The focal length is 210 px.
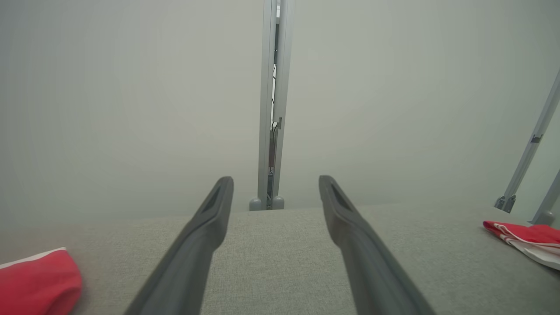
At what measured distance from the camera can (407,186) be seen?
2.542 feet

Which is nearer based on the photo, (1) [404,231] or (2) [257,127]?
(1) [404,231]

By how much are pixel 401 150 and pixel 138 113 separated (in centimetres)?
79.2

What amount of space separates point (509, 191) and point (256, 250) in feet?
3.663

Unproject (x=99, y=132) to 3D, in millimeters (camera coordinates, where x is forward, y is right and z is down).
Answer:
(538, -460, -88)

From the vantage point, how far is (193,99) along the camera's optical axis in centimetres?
54.9

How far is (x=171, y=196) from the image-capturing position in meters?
0.635

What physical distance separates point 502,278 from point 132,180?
788 millimetres

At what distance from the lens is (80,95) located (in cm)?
49.9

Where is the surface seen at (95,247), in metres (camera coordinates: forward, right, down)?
(0.290, -0.256, 0.112)

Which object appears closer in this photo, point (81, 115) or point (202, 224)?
point (202, 224)

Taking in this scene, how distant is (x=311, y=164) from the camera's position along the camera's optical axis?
687mm

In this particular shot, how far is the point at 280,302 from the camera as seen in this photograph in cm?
22.4

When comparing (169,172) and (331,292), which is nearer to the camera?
(331,292)

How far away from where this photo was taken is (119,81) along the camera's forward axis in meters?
0.504

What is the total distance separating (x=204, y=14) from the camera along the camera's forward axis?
48.5 centimetres

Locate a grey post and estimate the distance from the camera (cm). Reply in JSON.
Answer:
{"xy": [266, 109], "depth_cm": 59.3}

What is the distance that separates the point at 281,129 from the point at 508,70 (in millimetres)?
776
